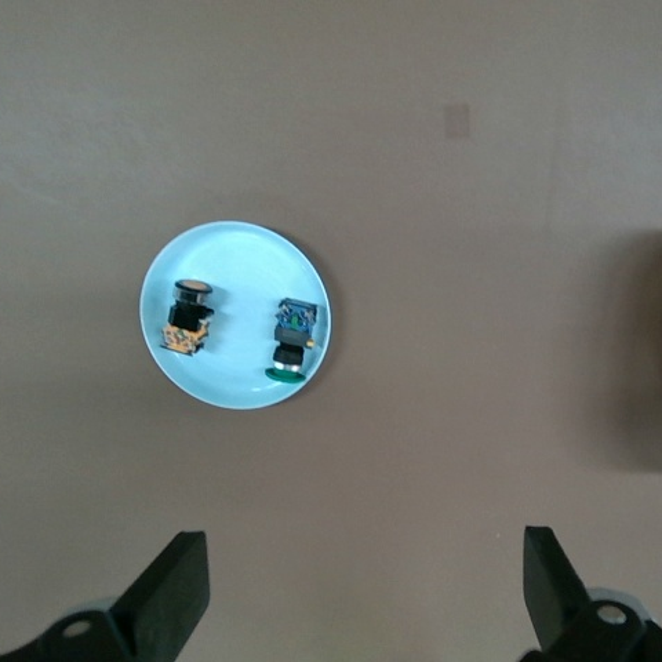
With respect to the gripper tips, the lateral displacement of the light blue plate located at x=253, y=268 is 137 mm left.
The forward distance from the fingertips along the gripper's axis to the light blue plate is 370 mm.
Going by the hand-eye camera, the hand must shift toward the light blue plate up.
